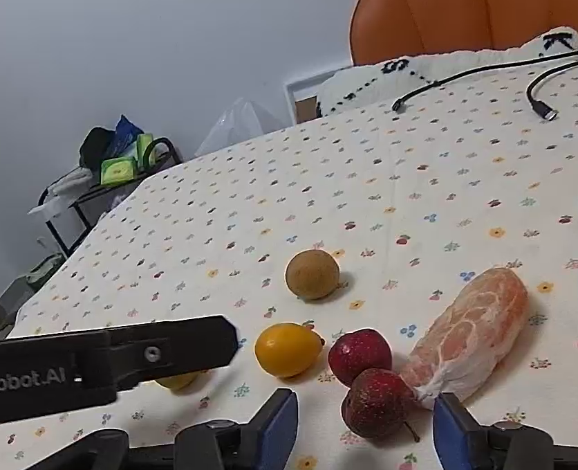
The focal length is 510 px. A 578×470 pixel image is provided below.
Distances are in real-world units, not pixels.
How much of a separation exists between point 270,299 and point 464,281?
0.11m

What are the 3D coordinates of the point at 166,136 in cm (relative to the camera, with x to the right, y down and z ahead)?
(-48.2, -38.5, 196.6)

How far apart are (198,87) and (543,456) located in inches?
74.34

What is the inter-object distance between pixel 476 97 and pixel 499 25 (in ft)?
1.56

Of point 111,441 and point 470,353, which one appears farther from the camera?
point 470,353

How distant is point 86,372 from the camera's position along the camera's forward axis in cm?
12.8

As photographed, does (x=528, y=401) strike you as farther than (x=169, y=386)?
No

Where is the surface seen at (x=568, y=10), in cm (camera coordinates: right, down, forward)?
(41.3, -35.8, 65.8)

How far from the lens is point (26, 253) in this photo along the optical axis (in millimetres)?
2495

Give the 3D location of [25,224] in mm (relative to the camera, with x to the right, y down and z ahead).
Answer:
(-1340, -76, 2383)

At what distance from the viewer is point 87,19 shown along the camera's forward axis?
1.76 meters

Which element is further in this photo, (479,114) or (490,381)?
(479,114)

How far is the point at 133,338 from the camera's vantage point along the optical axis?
145 millimetres

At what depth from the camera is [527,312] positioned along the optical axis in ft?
0.64

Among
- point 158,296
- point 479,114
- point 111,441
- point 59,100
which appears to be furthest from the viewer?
point 59,100

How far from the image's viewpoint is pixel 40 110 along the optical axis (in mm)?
2017

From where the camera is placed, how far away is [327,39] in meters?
1.64

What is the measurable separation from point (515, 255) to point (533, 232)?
0.02 m

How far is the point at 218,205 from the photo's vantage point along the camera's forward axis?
0.43 m

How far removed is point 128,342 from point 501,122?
324mm

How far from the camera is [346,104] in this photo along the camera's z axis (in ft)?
2.77

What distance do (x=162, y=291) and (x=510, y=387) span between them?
23.8cm

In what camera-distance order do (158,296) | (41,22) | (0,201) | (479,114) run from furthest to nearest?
(0,201) → (41,22) → (479,114) → (158,296)
